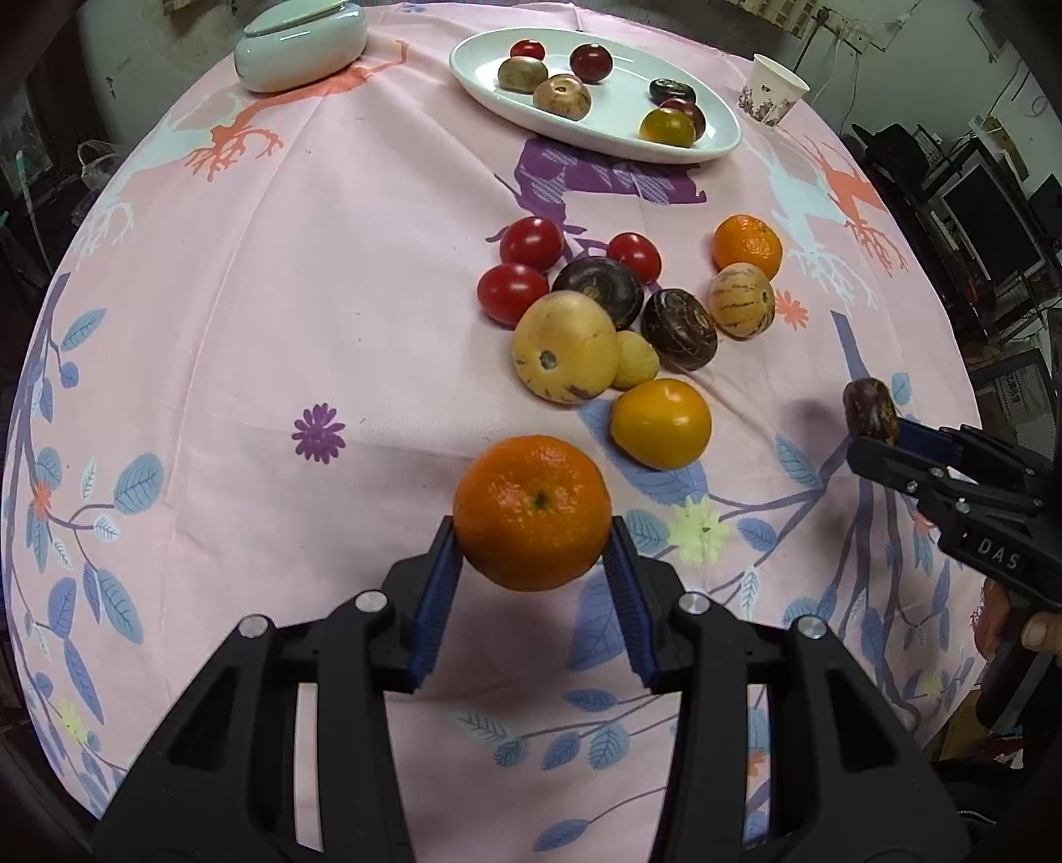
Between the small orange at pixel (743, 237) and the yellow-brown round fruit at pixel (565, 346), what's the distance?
Close to 149 mm.
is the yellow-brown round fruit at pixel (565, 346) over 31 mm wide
yes
